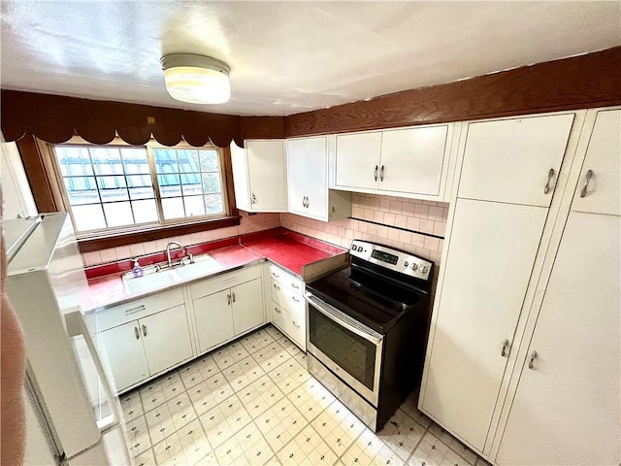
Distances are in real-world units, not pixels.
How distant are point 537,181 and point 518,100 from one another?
14.0 inches

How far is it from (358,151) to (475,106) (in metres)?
0.74

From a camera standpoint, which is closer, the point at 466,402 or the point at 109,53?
the point at 109,53

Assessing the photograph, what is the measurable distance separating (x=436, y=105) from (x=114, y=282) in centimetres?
263

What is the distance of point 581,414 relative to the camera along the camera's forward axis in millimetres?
1153

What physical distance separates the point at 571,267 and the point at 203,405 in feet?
7.98

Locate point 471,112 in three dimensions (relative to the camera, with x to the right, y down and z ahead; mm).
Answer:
(780, -587, 1248)

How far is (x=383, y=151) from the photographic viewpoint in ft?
5.44

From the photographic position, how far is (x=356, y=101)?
1746 mm

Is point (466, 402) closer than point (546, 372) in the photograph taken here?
No

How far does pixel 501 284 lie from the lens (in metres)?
1.29

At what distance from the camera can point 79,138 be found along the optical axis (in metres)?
1.95

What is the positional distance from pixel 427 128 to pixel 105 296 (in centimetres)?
244

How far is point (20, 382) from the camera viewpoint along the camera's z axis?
353mm

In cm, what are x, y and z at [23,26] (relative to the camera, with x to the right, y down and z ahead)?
(-77, -56, 69)

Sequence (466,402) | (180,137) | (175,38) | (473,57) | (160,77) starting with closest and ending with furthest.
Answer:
(175,38) < (473,57) < (160,77) < (466,402) < (180,137)

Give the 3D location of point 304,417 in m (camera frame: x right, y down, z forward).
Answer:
(-0.05, 1.36, 1.89)

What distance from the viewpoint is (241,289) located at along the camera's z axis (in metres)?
2.49

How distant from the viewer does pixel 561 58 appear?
0.99 metres

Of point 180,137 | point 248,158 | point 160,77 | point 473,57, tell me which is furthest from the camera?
point 248,158

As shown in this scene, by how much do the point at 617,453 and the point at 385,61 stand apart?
75.4 inches

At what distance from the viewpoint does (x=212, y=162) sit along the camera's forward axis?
8.86ft

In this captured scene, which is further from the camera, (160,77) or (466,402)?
(466,402)
